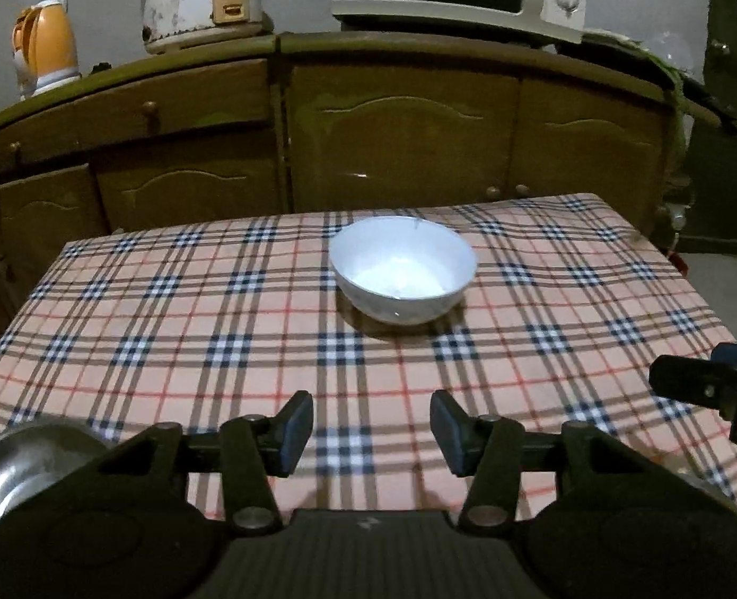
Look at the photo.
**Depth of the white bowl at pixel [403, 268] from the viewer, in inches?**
Roughly 15.1 inches from the viewpoint.

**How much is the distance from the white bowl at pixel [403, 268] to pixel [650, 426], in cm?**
Straight line: 27.4 centimeters.

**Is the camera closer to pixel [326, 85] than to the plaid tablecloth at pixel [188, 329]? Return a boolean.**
False

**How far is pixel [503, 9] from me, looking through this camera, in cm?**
Maybe 51.0 centimeters.

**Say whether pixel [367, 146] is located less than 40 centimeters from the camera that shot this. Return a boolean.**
False

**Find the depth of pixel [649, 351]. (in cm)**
Looks like 33.0 centimeters.

